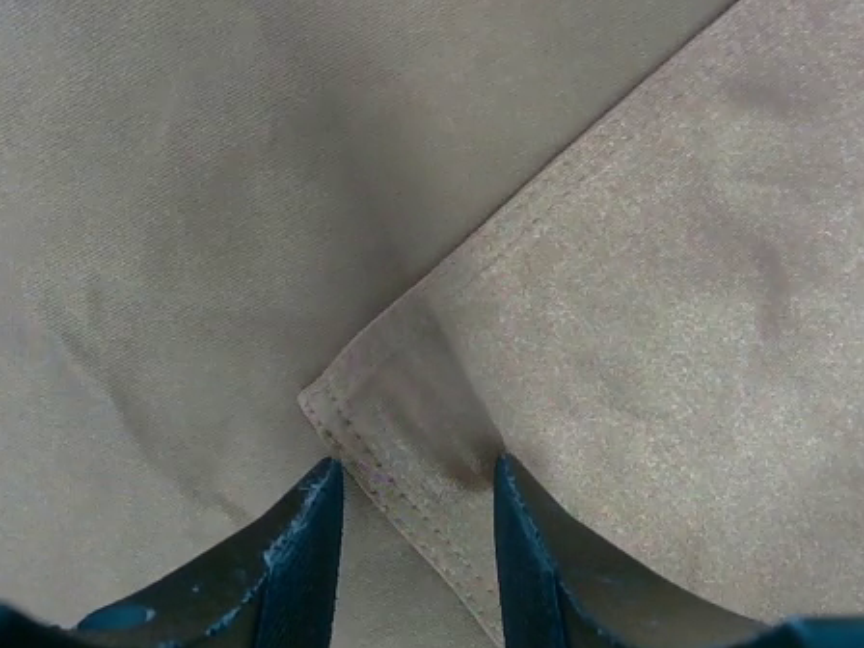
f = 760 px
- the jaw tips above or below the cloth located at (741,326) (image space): below
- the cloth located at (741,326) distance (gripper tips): 2.7in
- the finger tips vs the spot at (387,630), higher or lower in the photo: higher
